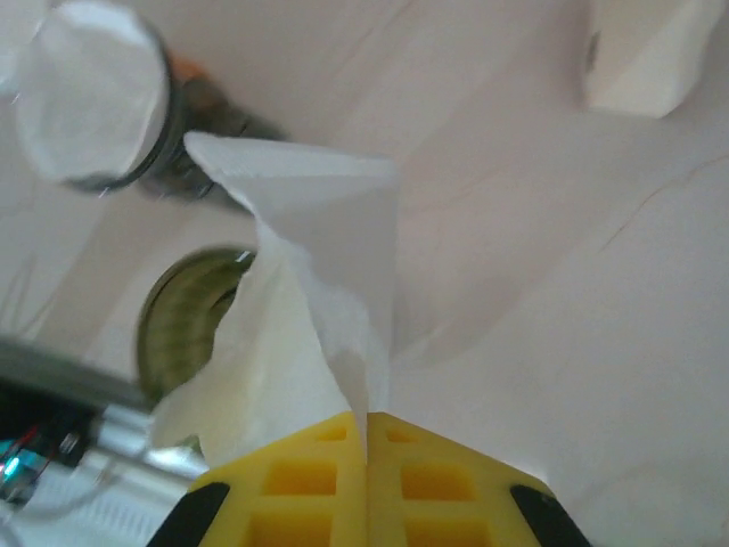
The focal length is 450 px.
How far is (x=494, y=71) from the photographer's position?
362 millimetres

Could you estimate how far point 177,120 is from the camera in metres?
0.255

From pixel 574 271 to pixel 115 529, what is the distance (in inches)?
19.99

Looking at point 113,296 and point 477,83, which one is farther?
point 113,296

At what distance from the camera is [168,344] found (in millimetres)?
237

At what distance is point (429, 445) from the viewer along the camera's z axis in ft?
0.246

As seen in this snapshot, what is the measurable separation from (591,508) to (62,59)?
46.9 cm

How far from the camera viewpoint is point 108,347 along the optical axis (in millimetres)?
466

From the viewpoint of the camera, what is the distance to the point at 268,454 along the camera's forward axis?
0.235 ft

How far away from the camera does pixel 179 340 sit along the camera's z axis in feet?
0.793

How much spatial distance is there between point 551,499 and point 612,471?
33.5cm

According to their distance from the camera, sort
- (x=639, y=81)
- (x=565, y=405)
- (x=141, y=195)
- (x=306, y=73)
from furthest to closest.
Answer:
1. (x=141, y=195)
2. (x=306, y=73)
3. (x=565, y=405)
4. (x=639, y=81)

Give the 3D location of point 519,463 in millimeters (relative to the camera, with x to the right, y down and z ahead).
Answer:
(124, 149, 349)

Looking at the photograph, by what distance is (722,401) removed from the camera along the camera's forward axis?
31.2cm

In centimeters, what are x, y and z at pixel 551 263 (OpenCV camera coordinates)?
(14.7, -0.8, 34.7)

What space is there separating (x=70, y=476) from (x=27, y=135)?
38.5 cm

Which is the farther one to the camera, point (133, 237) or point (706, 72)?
point (133, 237)

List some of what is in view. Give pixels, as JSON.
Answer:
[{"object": "coffee filter", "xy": [308, 285]}]
